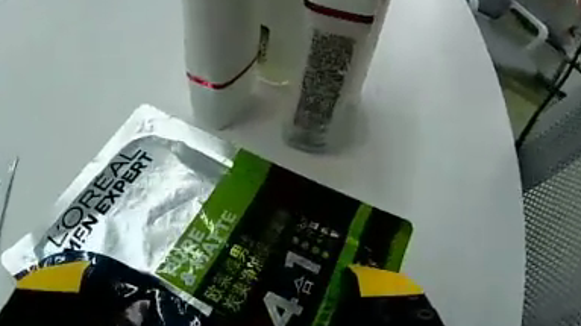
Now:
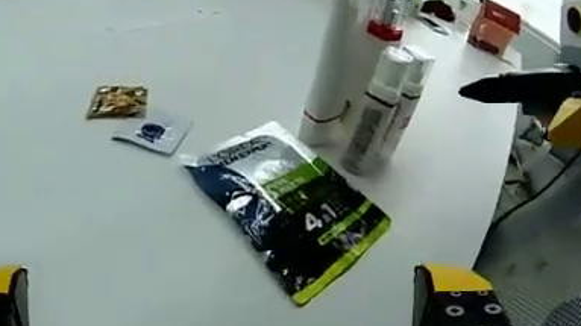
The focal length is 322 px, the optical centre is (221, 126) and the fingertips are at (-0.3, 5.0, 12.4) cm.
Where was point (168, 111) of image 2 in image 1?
out of view
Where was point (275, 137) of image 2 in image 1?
[152, 137]
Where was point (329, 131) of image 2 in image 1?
[245, 87]
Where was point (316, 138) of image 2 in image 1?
[225, 111]
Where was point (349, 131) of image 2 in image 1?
[286, 83]
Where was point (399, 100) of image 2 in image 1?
[378, 3]
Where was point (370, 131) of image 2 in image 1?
[336, 77]
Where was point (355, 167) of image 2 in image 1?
[316, 144]
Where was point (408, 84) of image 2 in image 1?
out of view
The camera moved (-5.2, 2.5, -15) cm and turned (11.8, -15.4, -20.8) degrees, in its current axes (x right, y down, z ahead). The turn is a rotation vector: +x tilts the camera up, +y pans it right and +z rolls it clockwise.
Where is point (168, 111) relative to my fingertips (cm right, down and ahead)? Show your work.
Match in image 1: out of view, so can't triangulate
Depth by eye ≈ 34.4 cm
Right of the camera ≈ -5.8 cm
Down from the camera ≈ -1.7 cm
Offset = (right, down, depth) - fingertips = (-5.8, -1.7, 34.4) - (-0.3, 5.0, 12.4) = (-5.5, -6.7, 22.0) cm
Would closing now pinch that exact spot? no
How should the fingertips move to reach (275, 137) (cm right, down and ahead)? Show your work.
Match in image 1: (152, 137)
Lens distortion: small
Corrected for the turn = (152, 137) rotated by (-11.8, 15.4, 20.8) degrees = (226, 193)
Disparity in y = 193 - 137 = 56 px
Pixels from centre = 193 - 126 = 67 px
Depth = (focal length × move down - pixels from centre × move ahead) / disparity = (322 × 2.5 - 67 × (-15)) / 56 = (805 - (-1005)) / 56 = 1810 / 56 = 32.3 cm
Right of the camera = (x - centre x) × depth / focal length = (275 - 221) × 32.3 / 322 = 5.4 cm
Down from the camera = (y - centre y) × depth / focal length = (137 - 126) × 32.3 / 322 = 1.1 cm
Offset = (right, down, depth) - fingertips = (5.4, 1.1, 32.3) - (-0.3, 5.0, 12.4) = (5.7, -3.9, 19.9) cm
Would closing now pinch that exact spot? no
